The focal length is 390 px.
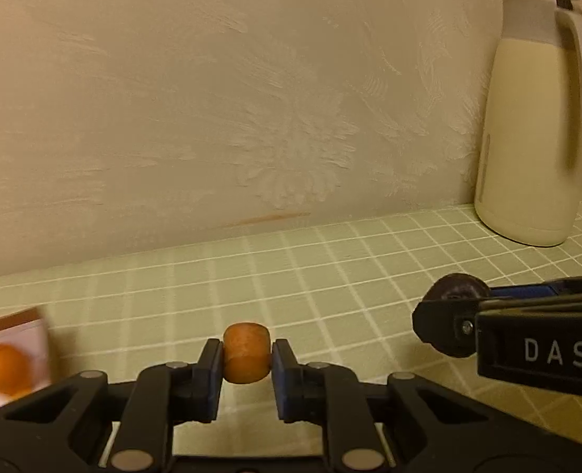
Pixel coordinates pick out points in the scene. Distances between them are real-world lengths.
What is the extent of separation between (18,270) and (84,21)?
11.36 inches

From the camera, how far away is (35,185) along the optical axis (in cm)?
34.7

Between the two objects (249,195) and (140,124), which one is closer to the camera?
(140,124)

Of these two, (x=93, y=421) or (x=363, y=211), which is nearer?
(x=93, y=421)

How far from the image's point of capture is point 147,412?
0.239 ft

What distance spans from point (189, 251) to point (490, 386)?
0.973 ft

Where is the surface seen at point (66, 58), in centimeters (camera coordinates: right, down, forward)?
(-20.9, -17.4, 30.2)

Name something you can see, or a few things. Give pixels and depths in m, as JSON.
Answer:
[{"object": "stubby orange fruit", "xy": [247, 352], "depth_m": 0.142}]

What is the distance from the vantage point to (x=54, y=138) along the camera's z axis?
333 mm

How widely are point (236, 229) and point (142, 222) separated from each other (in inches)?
4.09

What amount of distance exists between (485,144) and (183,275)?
0.348m

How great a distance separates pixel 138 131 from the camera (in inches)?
14.05

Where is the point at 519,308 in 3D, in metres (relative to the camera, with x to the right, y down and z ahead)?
(0.065, 0.019, 0.096)

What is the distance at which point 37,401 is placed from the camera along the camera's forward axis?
0.070m

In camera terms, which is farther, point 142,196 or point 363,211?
point 363,211

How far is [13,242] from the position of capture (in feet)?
1.191

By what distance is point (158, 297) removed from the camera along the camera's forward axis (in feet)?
1.056

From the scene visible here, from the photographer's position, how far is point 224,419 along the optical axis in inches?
8.55
